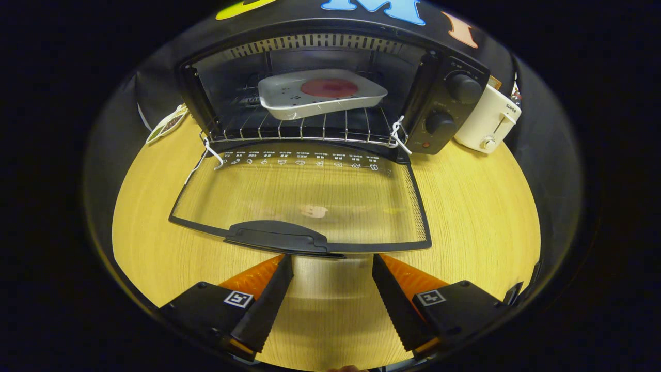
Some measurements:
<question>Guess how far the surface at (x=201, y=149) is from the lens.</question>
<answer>22.4 centimetres</answer>
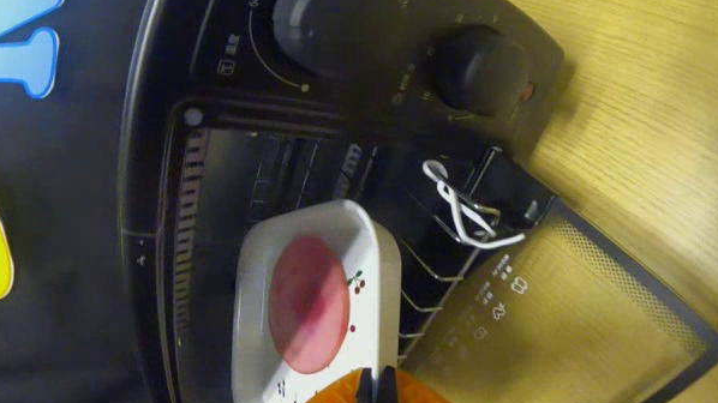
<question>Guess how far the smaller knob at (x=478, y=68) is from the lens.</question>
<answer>12.6 centimetres</answer>
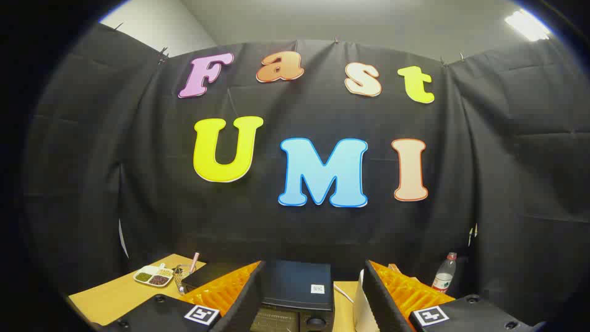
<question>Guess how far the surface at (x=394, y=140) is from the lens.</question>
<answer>79.9 centimetres</answer>
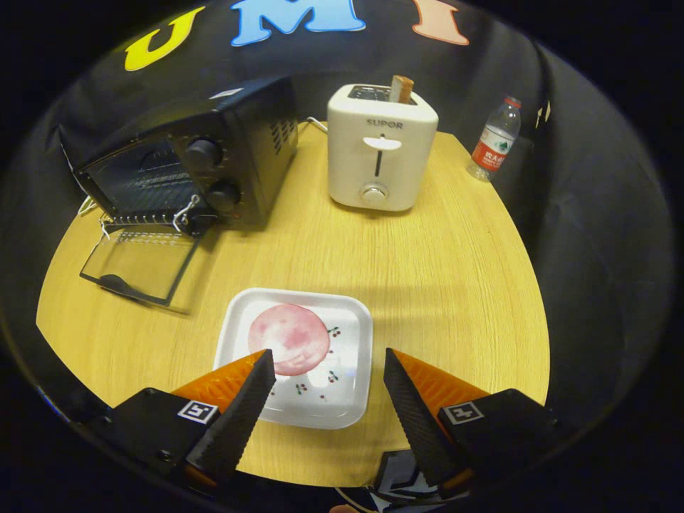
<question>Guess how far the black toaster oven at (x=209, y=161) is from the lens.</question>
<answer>18.0 centimetres</answer>
